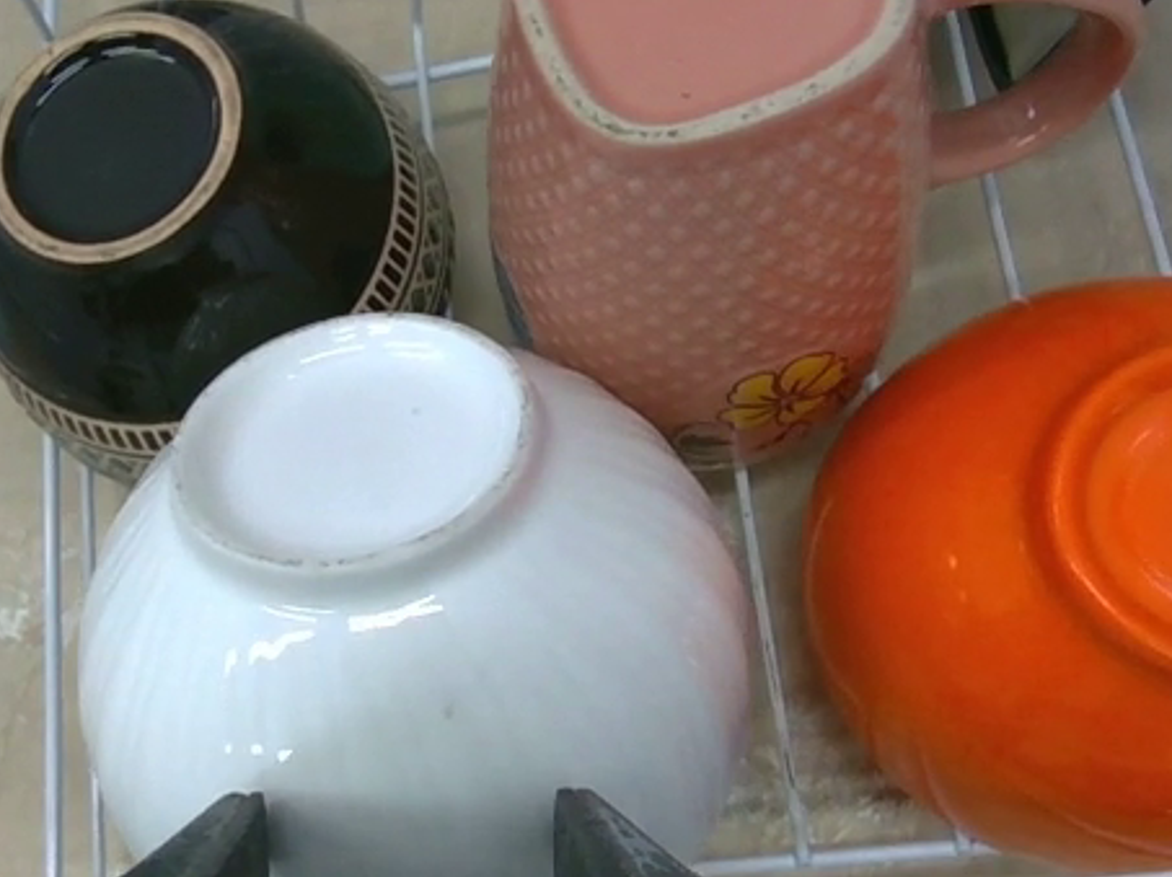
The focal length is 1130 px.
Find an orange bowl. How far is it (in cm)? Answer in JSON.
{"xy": [1160, 534], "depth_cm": 16.2}
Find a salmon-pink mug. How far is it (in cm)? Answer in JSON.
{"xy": [725, 138], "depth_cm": 13.8}
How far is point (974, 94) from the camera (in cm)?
25.7
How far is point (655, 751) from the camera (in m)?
0.152
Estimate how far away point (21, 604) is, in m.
0.293
